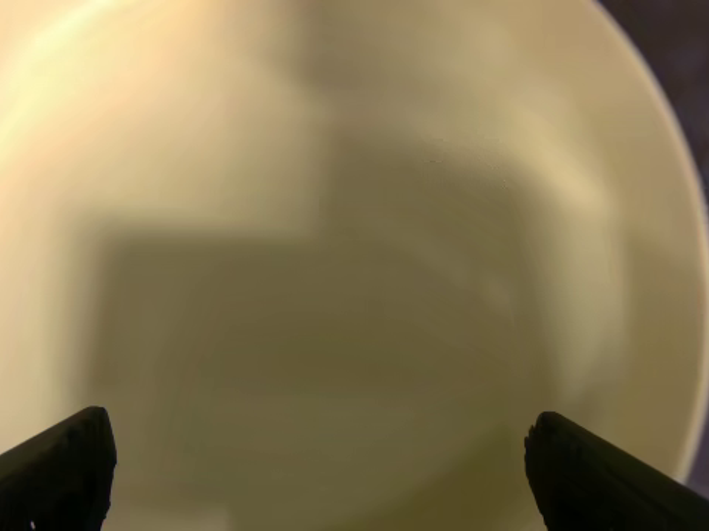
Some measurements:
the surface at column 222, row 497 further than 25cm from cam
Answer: no
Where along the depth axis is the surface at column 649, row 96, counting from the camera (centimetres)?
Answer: about 10.5cm
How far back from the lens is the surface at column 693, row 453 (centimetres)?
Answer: about 11.3cm
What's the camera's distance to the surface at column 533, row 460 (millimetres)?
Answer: about 98mm
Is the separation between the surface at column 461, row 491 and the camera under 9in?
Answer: yes
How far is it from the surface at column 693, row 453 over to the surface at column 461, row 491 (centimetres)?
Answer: about 5.3cm
